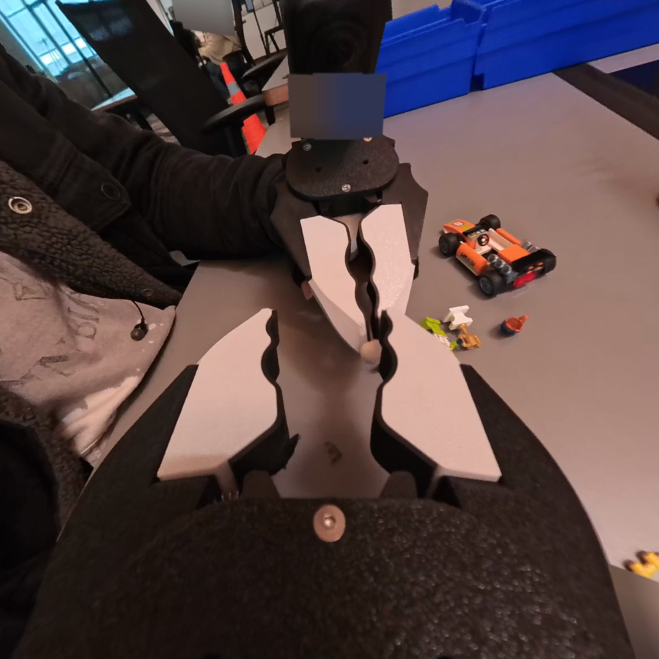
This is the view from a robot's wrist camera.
Input: Of the two, pixel (472, 399) and pixel (611, 98), which one is farther back?
Output: pixel (611, 98)
Input: how far pixel (619, 158) from pixel (611, 98)
Output: about 16.1 cm
Input: How far off is pixel (561, 338) from whoever took this picture?
Output: about 20.1 cm
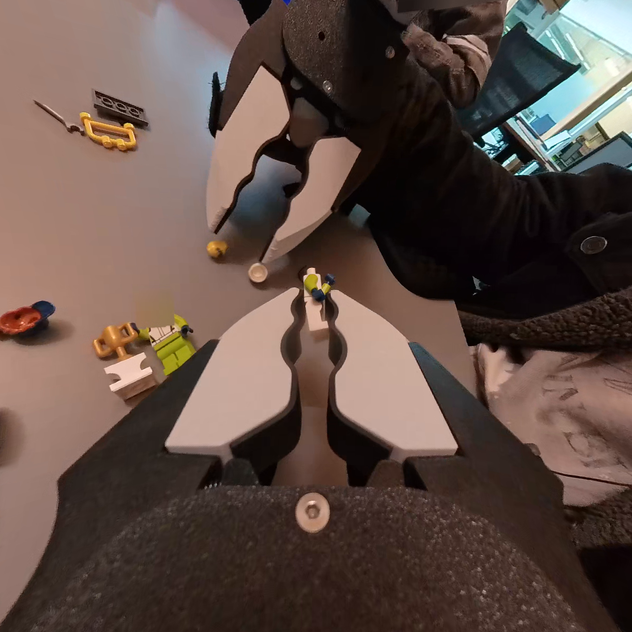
Input: Of the two, pixel (403, 451) and the small headless minifigure torso @ (316, 305), which one is farther back?
Output: the small headless minifigure torso @ (316, 305)
Input: how far pixel (183, 11) from the small headless minifigure torso @ (316, 305)
Output: about 43.7 cm
Input: How far off is pixel (400, 347) from whoever took this picture?
Output: about 9.3 cm
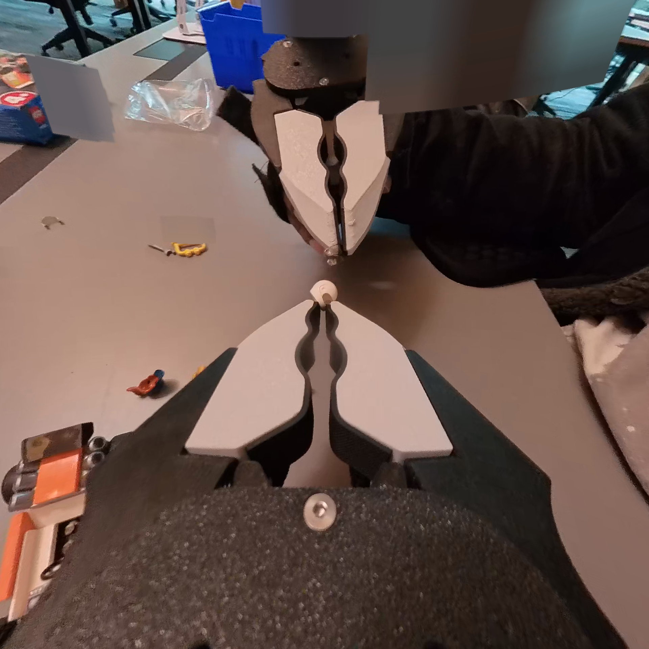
Input: Of the two, the grey table @ (105, 316) and pixel (19, 534), which one is farther back?
Output: the grey table @ (105, 316)
Input: how far pixel (117, 87) from the grey table @ (105, 316)
Output: about 53.2 cm
Input: How far off is pixel (642, 59) from whoever took this picture?
Output: about 197.9 cm
